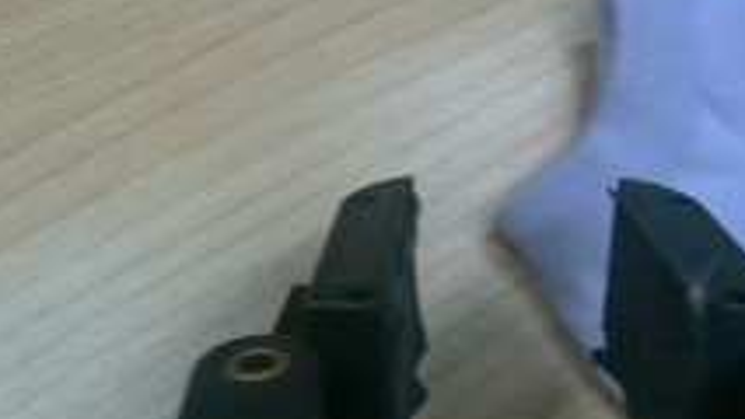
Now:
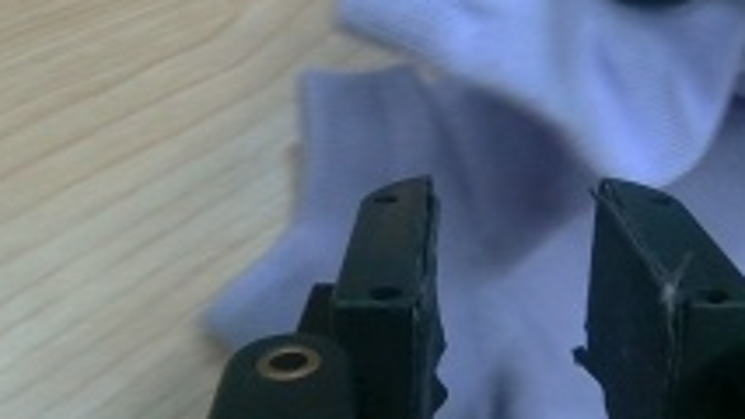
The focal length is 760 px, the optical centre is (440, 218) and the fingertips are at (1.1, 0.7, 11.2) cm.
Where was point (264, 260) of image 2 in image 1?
[558, 161]
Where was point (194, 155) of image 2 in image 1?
[476, 46]
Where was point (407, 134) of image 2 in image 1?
[718, 36]
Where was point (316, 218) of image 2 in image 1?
[621, 119]
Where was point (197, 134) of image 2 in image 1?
[480, 23]
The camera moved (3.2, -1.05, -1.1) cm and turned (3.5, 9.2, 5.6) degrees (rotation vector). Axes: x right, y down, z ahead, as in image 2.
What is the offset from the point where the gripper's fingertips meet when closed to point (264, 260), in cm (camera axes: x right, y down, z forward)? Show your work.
In image 1: (558, 161)
Lens distortion: small
With the camera's turn undone = (558, 161) rotated by (-3.5, -9.2, -5.6) degrees = (431, 203)
Disparity in x = 431 - 264 = 167 px
Pixels from centre = 431 - 440 = -9 px
Depth = (focal length * move right - pixels from centre * move ahead) / disparity = (760 * 3.2 - (-9) * (-1.1)) / 167 = (2432 - 9.9) / 167 = 2422.1 / 167 = 14.5 cm
Right of the camera = (x - centre x) * depth / focal length = (264 - 440) * 14.5 / 760 = -3.4 cm
Down from the camera = (y - centre y) * depth / focal length = (260 - 218) * 14.5 / 760 = 0.8 cm
From the fingertips = (right, down, depth) - fingertips = (-3.4, 0.8, 14.5) - (1.1, 0.7, 11.2) = (-4.5, 0.1, 3.3) cm
Between the fingers? no
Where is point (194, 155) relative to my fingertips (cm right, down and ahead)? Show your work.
In image 1: (476, 46)
Lens distortion: small
With the camera's turn undone = (476, 46) rotated by (-3.5, -9.2, -5.6) degrees = (339, 96)
Disparity in x = 339 - 194 = 145 px
Pixels from centre = 339 - 440 = -101 px
Depth = (focal length * move right - pixels from centre * move ahead) / disparity = (760 * 3.2 - (-101) * (-1.1)) / 145 = (2432 - 111.1) / 145 = 2320.9 / 145 = 16.0 cm
Right of the camera = (x - centre x) * depth / focal length = (194 - 440) * 16.0 / 760 = -5.2 cm
Down from the camera = (y - centre y) * depth / focal length = (155 - 218) * 16.0 / 760 = -1.3 cm
From the fingertips = (right, down, depth) - fingertips = (-5.2, -1.3, 16.0) - (1.1, 0.7, 11.2) = (-6.3, -2.0, 4.8) cm
Between the fingers? no
